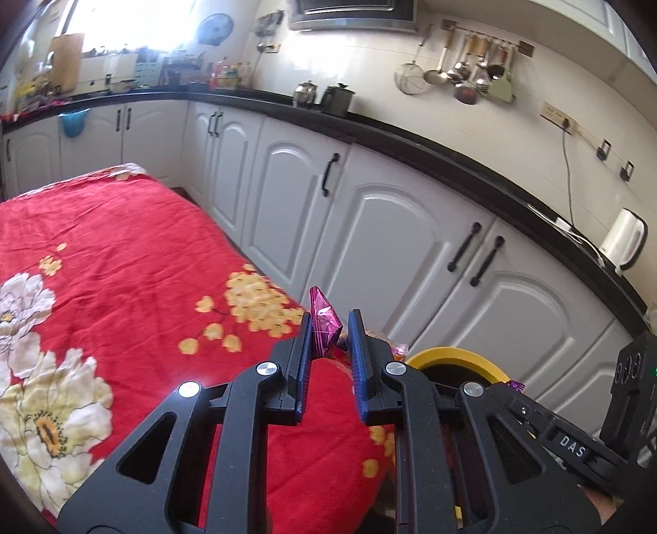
What's the depth of the pink-edged snack wrapper near (324, 324) in this frame?
A) 38 millimeters B) 114 millimeters C) 22 millimeters D) 66 millimeters
B)
What's the camera's distance to the point at (479, 241)?
A) 472 millimeters B) 304 millimeters
A)
camera distance: the point at (256, 82) less than the point at (423, 212)?
A) Yes B) No
B)
What's the camera's distance to the point at (206, 163)?
A) 1146 millimeters B) 588 millimeters C) 2231 millimeters
A)
For this image, determine the depth of the point at (301, 463).
A) 137 millimeters B) 197 millimeters
A)
What's the camera's distance to the point at (178, 146)?
A) 1270 millimeters B) 895 millimeters
A)
Would you say the point at (214, 237) lies more than 100 millimeters from where the camera is?
A) Yes B) No
A)
